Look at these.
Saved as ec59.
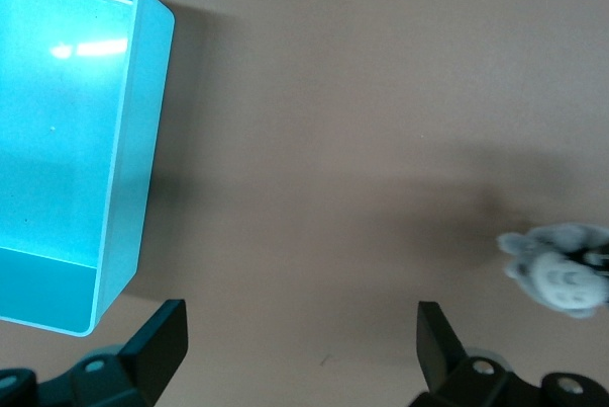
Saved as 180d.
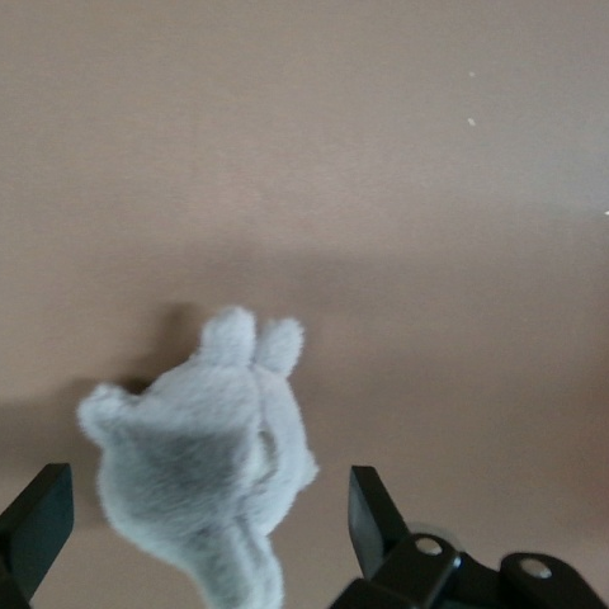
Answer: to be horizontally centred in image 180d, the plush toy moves right.
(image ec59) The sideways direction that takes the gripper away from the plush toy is left.
